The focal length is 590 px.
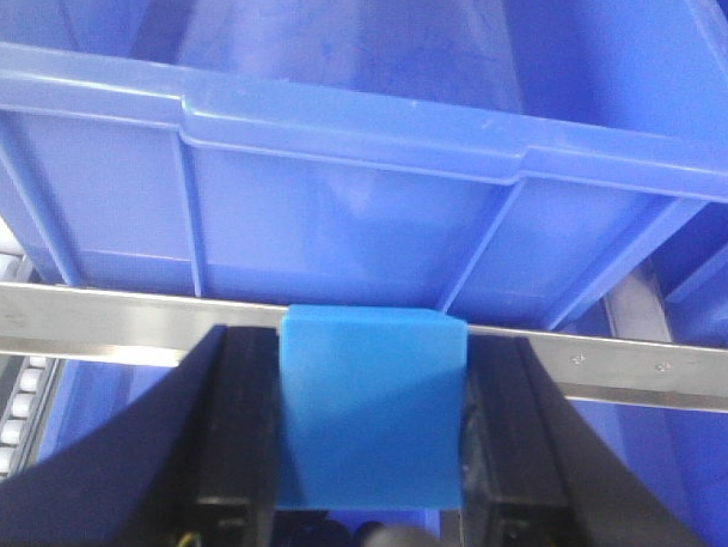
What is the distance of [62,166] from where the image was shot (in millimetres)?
213

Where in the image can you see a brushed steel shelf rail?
[93,322]

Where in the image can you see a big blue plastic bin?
[344, 189]

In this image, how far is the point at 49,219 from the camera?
0.241m

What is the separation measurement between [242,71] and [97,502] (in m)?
0.397

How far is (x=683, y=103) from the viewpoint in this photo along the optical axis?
0.303 metres

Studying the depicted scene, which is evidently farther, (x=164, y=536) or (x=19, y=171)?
(x=19, y=171)

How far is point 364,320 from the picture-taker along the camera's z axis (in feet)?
0.343

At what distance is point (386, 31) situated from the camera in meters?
0.505

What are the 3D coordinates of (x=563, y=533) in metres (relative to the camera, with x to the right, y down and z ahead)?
(0.023, 0.030, 0.070)

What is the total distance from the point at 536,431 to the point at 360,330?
0.033 m

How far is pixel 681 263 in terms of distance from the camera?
38.1cm

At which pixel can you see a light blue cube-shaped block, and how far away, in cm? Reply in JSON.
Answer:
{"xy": [369, 405], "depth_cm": 10.7}

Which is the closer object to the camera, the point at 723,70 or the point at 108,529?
the point at 108,529

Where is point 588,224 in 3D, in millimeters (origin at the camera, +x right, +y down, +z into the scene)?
(90, -20, 237)

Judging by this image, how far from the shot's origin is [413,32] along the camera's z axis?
51.2 centimetres

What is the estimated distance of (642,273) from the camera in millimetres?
392

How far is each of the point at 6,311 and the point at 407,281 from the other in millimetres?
251

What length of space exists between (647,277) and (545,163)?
0.251m

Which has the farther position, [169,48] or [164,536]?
[169,48]
